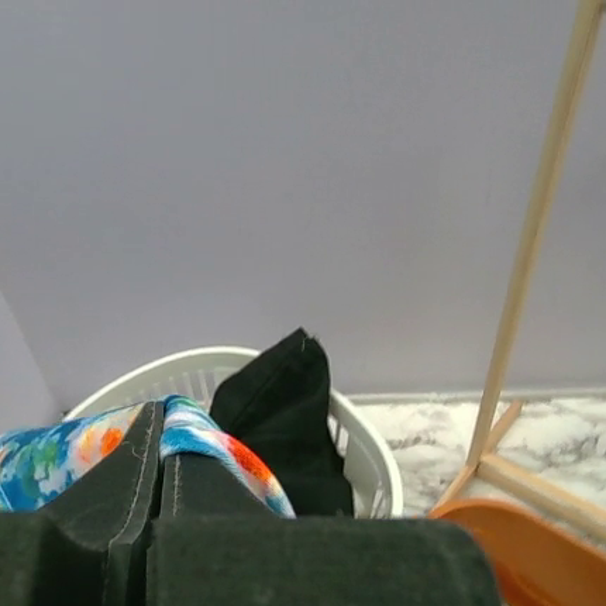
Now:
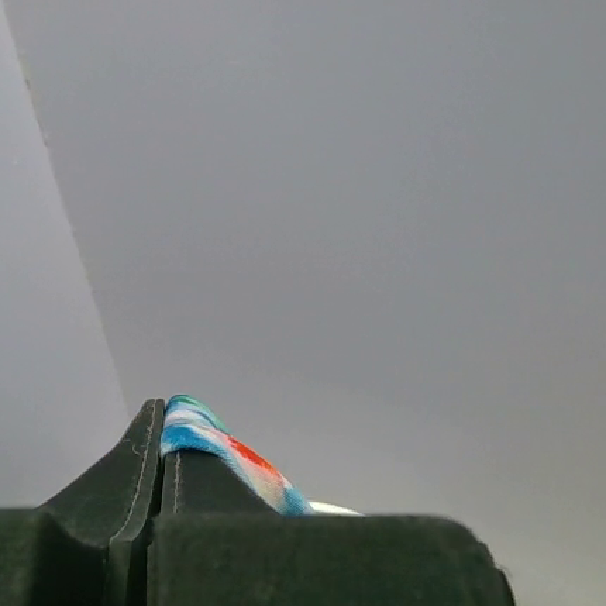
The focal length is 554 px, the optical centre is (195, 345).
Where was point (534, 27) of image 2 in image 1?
out of view
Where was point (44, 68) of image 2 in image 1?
out of view
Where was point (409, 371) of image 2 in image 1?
[226, 231]
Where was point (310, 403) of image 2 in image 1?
[168, 280]
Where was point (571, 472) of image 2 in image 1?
[341, 271]
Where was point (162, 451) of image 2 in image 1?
on the gripper
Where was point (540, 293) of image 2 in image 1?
[287, 151]
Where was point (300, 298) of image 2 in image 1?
[141, 197]
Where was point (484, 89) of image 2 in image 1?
[217, 24]
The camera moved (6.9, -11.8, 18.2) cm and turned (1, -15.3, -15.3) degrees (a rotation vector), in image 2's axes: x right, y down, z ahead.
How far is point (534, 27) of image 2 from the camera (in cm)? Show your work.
Same point in image 1: out of view, so can't triangulate
Depth ≈ 31.4 cm
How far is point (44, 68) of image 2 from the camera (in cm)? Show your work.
Same point in image 1: out of view, so can't triangulate
Depth ≈ 47.8 cm
